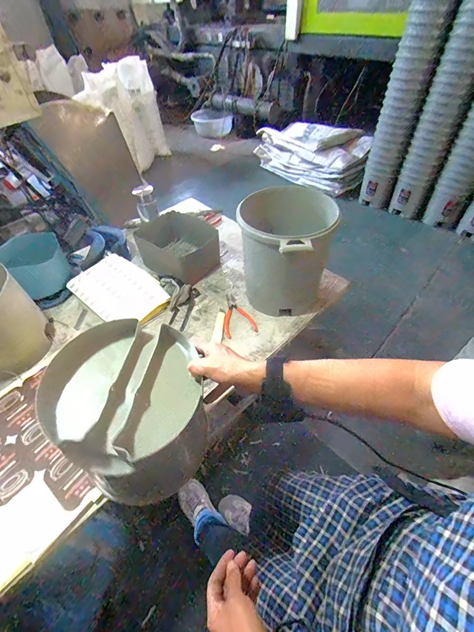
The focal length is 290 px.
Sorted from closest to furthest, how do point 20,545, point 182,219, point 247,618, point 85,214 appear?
point 247,618 < point 20,545 < point 182,219 < point 85,214

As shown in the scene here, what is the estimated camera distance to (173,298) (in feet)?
2.76

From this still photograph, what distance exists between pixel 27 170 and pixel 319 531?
2.19 m

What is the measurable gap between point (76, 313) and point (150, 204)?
0.45m

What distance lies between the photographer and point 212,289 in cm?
91.3

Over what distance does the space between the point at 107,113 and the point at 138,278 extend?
1.29m

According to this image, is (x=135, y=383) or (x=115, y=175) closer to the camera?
(x=135, y=383)

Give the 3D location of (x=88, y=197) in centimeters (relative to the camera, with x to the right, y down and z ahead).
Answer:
(-88.8, -70.6, 174.5)

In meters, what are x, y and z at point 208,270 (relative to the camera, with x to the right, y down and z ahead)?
(-0.093, -0.147, 0.955)

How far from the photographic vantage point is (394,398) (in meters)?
0.31

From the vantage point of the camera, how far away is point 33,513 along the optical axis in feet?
1.73

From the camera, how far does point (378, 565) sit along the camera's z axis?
1.160 ft

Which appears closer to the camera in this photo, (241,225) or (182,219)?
(241,225)

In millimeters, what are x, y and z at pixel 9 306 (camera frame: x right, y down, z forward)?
(-551, -22, 708)

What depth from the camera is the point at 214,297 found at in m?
0.89

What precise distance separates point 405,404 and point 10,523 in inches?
26.30

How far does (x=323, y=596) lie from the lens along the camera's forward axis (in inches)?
16.47

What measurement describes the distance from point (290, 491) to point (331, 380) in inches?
15.20

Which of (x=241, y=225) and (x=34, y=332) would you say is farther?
(x=34, y=332)

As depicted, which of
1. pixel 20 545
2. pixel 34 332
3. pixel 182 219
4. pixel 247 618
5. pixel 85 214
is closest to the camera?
pixel 247 618

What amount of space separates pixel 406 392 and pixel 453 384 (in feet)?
0.13

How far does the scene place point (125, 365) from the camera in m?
0.45

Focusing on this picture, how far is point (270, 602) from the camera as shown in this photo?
0.47m
